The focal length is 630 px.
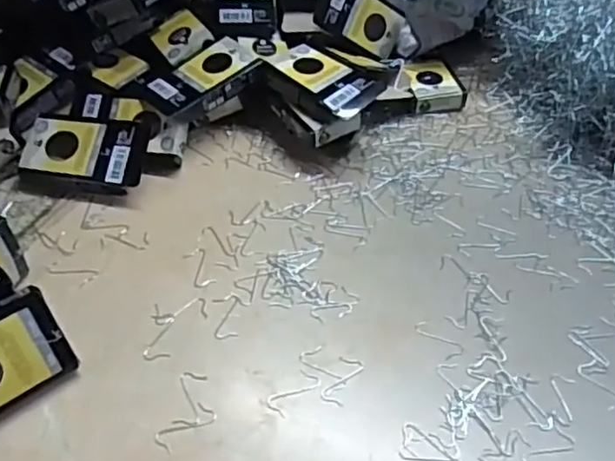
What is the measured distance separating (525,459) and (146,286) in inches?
10.78

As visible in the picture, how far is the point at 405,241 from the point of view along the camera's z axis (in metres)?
0.487

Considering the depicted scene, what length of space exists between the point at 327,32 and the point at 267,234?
21.3cm

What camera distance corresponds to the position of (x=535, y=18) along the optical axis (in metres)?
0.583

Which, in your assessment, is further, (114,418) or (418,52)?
(418,52)

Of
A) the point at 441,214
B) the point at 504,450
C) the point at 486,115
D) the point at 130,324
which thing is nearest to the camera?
the point at 504,450

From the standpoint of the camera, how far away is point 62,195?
20.23 inches

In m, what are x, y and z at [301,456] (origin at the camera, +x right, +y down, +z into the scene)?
(-0.003, 0.131, 0.372)

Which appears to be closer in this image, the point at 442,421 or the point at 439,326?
the point at 442,421

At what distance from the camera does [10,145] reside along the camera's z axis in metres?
0.512

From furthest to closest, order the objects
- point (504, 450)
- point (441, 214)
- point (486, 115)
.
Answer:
1. point (486, 115)
2. point (441, 214)
3. point (504, 450)

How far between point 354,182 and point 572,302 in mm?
196

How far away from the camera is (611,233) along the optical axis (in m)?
0.494

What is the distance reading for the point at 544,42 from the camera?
572 millimetres

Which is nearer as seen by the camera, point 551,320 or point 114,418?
point 114,418

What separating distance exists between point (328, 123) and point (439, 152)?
0.363ft

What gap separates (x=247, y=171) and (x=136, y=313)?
0.528 feet

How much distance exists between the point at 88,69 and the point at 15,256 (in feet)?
0.691

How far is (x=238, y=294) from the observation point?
0.451 meters

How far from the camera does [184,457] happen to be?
37.3 centimetres

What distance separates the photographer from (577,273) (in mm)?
466

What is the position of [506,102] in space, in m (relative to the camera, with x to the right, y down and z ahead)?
(0.195, -0.125, 0.607)

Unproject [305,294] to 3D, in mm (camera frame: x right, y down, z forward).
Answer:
(-1, 45, 451)
